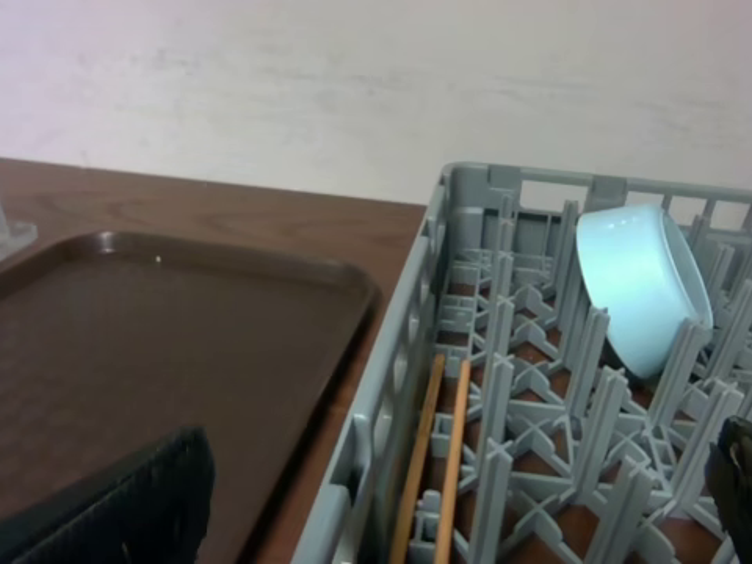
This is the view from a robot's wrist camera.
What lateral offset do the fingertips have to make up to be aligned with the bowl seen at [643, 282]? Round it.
Right by 4in
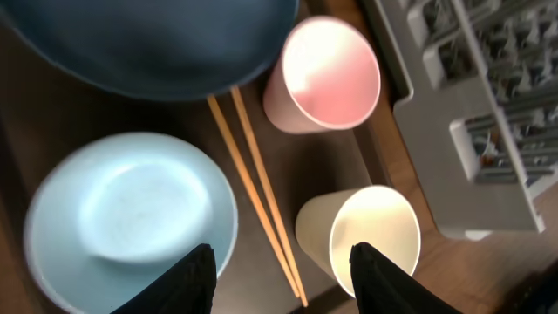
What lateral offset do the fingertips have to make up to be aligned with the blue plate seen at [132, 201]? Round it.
Left by 4in
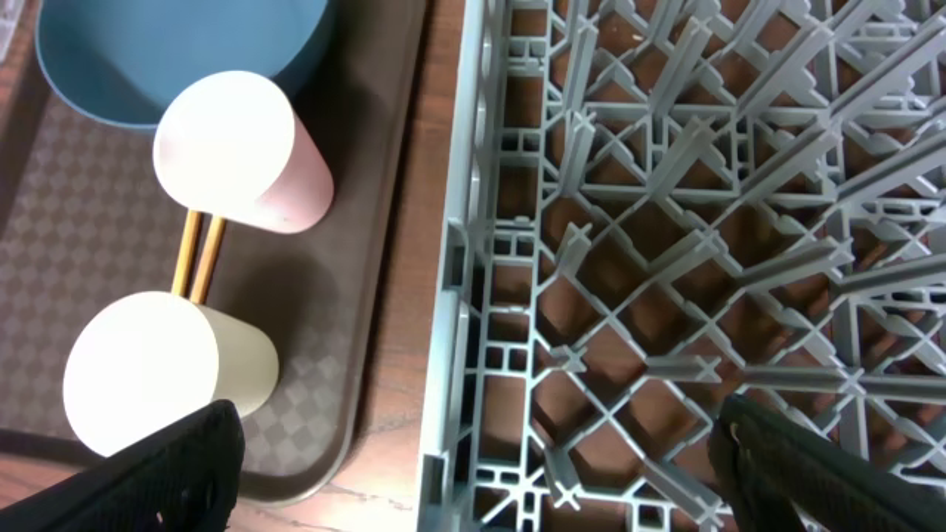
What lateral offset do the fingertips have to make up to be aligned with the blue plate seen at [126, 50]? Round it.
Left by 10in
